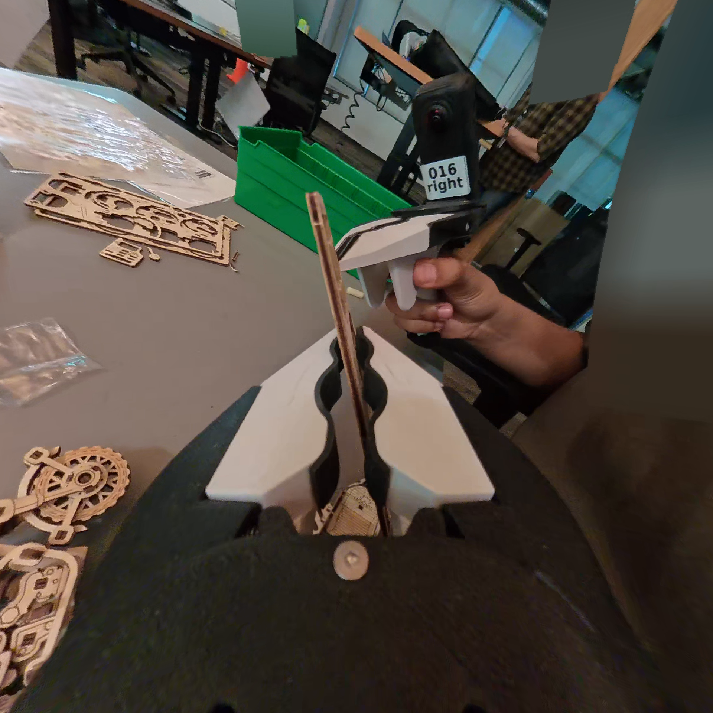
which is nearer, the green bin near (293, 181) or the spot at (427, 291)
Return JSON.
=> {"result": "spot at (427, 291)"}
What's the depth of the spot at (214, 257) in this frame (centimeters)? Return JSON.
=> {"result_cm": 34.9}
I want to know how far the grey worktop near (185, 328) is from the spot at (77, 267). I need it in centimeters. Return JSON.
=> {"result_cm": 10.2}
